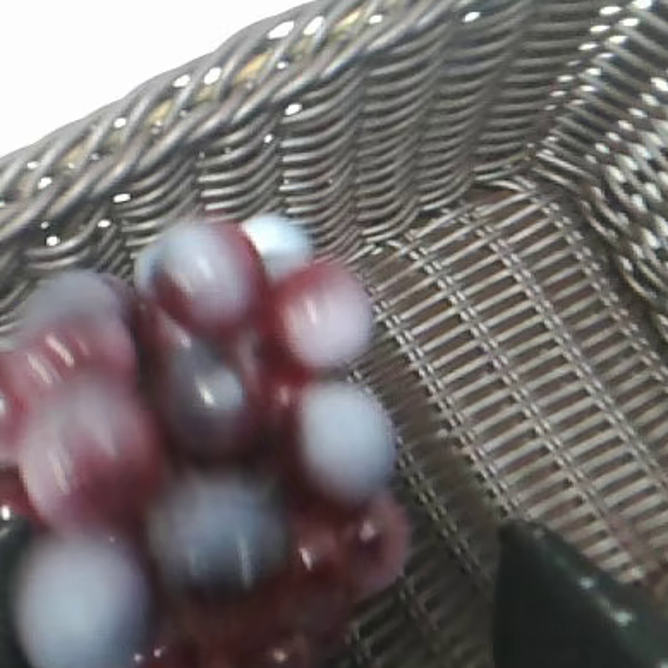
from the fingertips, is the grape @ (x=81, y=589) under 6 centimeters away Yes
